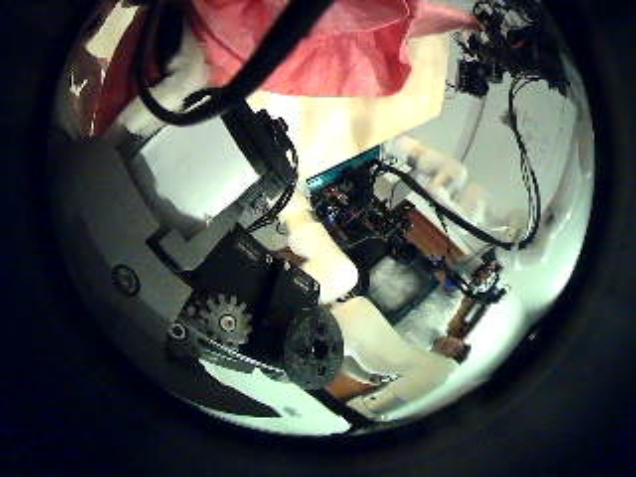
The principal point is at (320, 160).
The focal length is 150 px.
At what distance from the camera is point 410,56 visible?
0.355m

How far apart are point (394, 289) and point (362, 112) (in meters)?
0.784

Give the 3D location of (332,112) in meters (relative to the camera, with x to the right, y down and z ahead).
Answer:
(0.030, -0.115, 0.344)

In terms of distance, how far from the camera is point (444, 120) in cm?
95.1

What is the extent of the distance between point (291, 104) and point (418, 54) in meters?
0.449

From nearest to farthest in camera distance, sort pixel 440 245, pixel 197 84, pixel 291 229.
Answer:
pixel 197 84, pixel 291 229, pixel 440 245

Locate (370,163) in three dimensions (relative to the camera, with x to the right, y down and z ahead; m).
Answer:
(0.208, 0.012, 0.604)

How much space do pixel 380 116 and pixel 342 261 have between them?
39.7 centimetres

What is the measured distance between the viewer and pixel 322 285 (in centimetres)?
22.8

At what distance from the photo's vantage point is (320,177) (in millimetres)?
512

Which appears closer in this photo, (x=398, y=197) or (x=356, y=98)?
(x=356, y=98)

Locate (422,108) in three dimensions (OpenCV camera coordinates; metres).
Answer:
(0.414, -0.214, 0.517)

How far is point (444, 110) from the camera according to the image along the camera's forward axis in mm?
914

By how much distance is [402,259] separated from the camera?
2.030 ft

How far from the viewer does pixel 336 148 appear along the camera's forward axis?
0.409 m

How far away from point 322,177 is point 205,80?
1.405 ft

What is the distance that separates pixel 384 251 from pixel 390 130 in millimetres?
636

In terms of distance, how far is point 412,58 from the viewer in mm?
363

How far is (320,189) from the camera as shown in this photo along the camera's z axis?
1.798ft

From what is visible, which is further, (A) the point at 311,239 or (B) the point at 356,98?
(B) the point at 356,98

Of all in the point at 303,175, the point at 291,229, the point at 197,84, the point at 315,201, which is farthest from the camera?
the point at 315,201

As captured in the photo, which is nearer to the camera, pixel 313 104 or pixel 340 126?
pixel 313 104

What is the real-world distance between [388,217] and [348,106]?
310mm
